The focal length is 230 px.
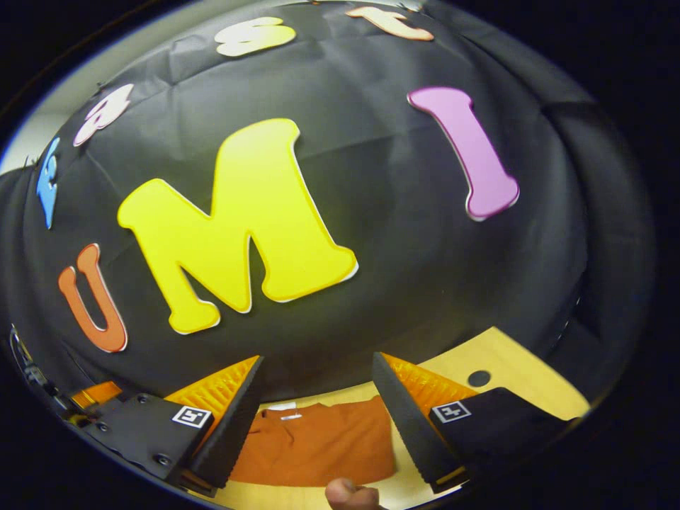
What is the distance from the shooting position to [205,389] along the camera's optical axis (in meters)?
0.077

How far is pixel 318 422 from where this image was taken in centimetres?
36.1

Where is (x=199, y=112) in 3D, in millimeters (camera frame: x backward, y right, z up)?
(-278, -246, 301)

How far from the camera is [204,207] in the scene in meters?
0.317

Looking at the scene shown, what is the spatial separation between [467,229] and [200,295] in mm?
500

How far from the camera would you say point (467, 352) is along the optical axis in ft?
1.476

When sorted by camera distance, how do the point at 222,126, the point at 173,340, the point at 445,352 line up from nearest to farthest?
the point at 222,126
the point at 173,340
the point at 445,352

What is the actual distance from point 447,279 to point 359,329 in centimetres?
20.0

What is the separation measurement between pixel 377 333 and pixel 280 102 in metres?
0.521

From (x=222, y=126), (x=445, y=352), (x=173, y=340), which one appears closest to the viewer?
(x=222, y=126)

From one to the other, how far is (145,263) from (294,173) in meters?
0.334

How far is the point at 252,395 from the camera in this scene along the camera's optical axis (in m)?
0.091

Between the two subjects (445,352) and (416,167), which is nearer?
(416,167)

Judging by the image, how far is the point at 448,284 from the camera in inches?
15.95

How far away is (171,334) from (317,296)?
1.079 feet

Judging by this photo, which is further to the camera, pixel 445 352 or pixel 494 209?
pixel 445 352

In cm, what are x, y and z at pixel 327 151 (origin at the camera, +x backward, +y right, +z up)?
(-32.6, -1.6, 18.4)

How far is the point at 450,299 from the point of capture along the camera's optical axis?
42.0 cm

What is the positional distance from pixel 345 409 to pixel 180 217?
21.44 inches

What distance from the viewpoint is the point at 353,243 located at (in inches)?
14.08

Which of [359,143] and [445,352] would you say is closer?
[359,143]

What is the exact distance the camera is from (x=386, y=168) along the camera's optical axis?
337 mm

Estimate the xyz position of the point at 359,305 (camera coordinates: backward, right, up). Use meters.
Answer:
(-0.391, 0.035, -0.101)
